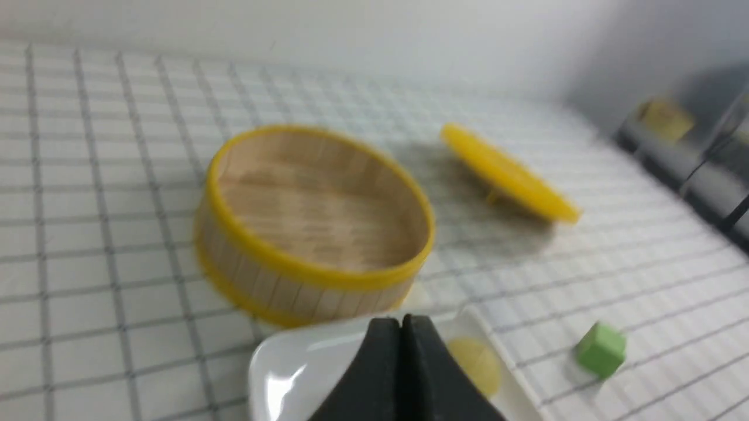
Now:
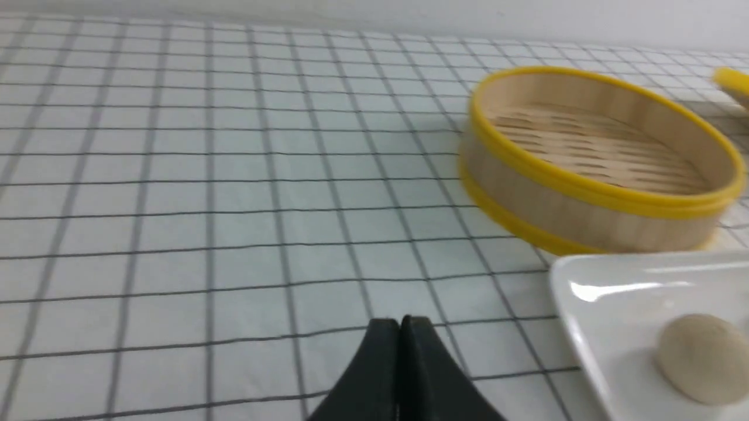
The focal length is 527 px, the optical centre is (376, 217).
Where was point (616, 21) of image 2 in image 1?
[385, 56]
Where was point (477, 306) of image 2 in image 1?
[182, 396]
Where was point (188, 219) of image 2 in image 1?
out of view
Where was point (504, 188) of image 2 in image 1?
[226, 265]
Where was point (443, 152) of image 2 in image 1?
[183, 212]
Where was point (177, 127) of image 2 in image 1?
out of view
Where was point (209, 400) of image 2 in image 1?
out of view
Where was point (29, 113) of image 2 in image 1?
out of view
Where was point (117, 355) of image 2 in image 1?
out of view
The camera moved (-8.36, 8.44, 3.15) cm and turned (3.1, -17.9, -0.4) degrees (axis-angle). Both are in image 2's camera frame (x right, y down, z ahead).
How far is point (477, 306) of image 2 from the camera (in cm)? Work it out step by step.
Same point in image 1: (182, 396)
Lens distortion: small
Without the rotation = (182, 396) rotated by (-3.1, 17.9, 0.4) degrees = (352, 416)
Disparity in x = 352 - 477 = -125 px
Pixels from centre = 352 - 376 = -24 px
Depth = (focal length * move right - pixels from centre * move ahead) / disparity = (527 * (-8.36) - (-24) * 3.15) / (-125) = (-4405.72 - (-75.6)) / (-125) = -4330.12 / (-125) = 34.6 cm
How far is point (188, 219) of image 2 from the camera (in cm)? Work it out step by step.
Same point in image 1: out of view, so can't triangulate
Depth ≈ 37.9 cm
